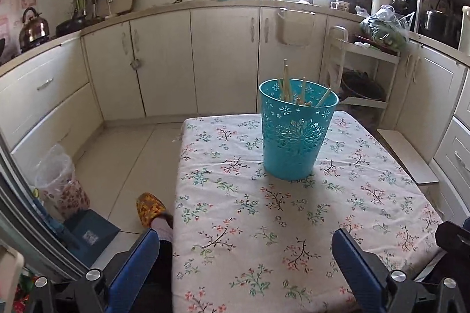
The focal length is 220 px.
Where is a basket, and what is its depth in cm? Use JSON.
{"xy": [294, 138], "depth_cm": 32.9}
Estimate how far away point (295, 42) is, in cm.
92.9
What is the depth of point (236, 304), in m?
0.225
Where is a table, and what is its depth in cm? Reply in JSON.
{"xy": [263, 257], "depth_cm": 27.9}
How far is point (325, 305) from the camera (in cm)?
21.9
